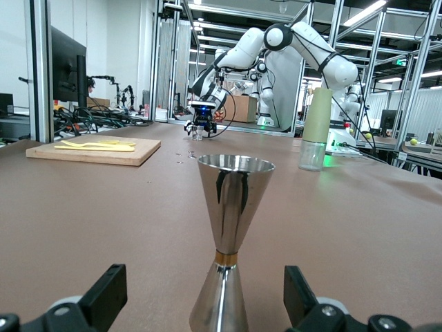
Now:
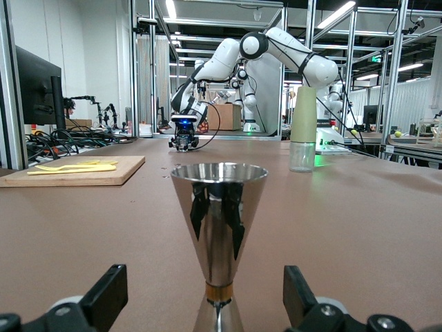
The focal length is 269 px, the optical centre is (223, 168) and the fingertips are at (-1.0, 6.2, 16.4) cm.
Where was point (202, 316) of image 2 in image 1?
[211, 277]
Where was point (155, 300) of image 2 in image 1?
[168, 266]
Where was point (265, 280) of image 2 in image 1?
[266, 261]
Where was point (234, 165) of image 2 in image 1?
[248, 158]
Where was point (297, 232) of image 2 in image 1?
[299, 225]
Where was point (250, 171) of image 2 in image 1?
[260, 164]
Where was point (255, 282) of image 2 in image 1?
[257, 262]
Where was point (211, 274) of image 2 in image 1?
[221, 243]
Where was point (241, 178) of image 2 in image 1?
[253, 169]
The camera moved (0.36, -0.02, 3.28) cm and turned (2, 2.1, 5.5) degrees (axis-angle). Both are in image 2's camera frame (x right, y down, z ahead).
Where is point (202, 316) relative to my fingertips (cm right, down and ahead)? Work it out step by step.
In image 1: (211, 277)
Lens distortion: small
With the camera's turn undone = (211, 277) rotated by (-2, -2.1, -5.5) degrees = (212, 289)
Disparity in y = 289 - 316 = -27 px
Pixels from centre = 289 - 168 = 121 px
Depth = (focal length * move down - pixels from centre * move ahead) / disparity = (269 * (-0.02) - 121 * 3.28) / (-27) = (-5.38 - 396.88) / (-27) = -402.26 / (-27) = 14.9 cm
Right of the camera = (x - centre x) * depth / focal length = (202 - 223) * 14.9 / 269 = -1.2 cm
Down from the camera = (y - centre y) * depth / focal length = (316 - 168) * 14.9 / 269 = 8.2 cm
Offset = (right, down, depth) - fingertips = (-1.2, 8.2, 14.9) - (-1.0, 6.2, 16.4) = (-0.2, 2.0, -1.5) cm
Between the fingers? no
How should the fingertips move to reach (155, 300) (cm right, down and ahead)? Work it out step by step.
In image 1: (168, 266)
Lens distortion: small, but the shift is too small to rely on once the turn is undone
Estimated depth ≈ 20.8 cm
Right of the camera = (x - centre x) * depth / focal length = (155 - 223) * 20.8 / 269 = -5.3 cm
Down from the camera = (y - centre y) * depth / focal length = (300 - 168) * 20.8 / 269 = 10.2 cm
Offset = (right, down, depth) - fingertips = (-5.3, 10.2, 20.8) - (-1.0, 6.2, 16.4) = (-4.3, 4.0, 4.4) cm
Between the fingers? no
